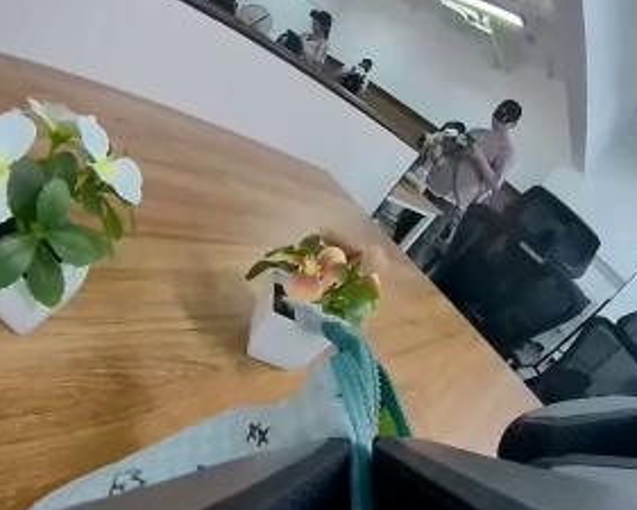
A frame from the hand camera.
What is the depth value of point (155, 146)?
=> 0.54 m
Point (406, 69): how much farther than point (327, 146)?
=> 3.65 m
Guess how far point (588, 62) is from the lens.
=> 1.63 m
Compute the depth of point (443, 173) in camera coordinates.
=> 2.31 m
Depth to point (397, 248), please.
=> 0.92 m
